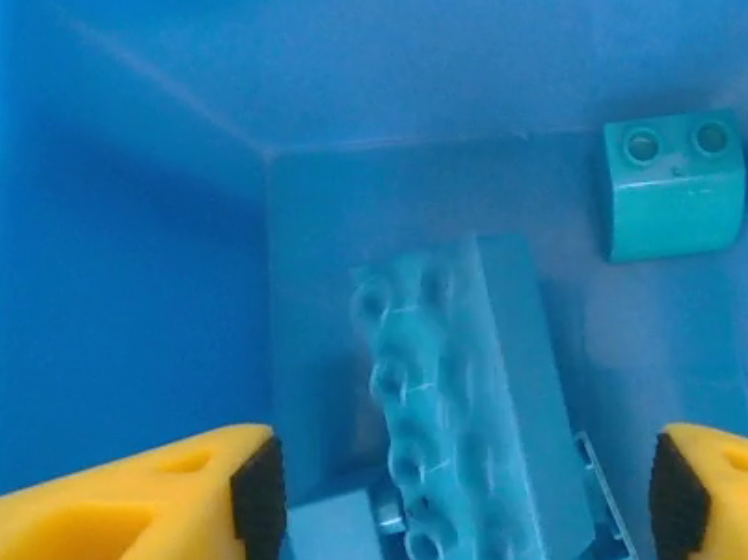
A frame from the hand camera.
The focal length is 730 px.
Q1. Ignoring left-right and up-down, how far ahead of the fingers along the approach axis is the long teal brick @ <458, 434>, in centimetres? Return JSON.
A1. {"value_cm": 4.3}

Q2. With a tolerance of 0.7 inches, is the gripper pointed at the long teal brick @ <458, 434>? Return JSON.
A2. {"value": false}

